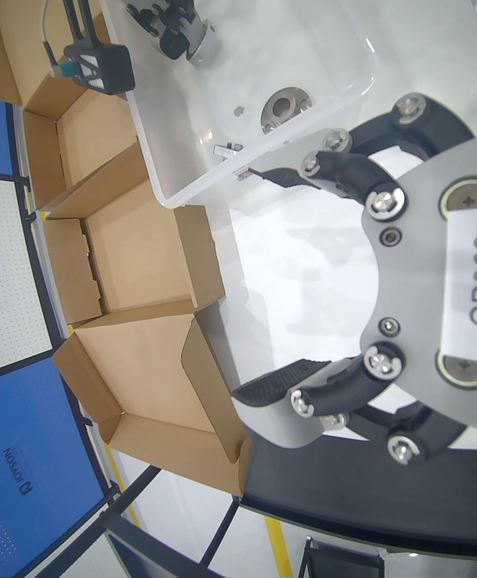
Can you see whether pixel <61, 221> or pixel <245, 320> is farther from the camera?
pixel <61, 221>
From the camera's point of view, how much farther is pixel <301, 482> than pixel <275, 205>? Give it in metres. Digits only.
0.197
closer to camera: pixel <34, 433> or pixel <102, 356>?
pixel <102, 356>
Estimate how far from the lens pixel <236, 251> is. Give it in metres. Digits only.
0.280
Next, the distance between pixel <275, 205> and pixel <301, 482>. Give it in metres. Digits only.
0.551
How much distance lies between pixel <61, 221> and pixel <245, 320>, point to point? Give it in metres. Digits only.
0.399
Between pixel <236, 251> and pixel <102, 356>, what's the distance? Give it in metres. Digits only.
0.303
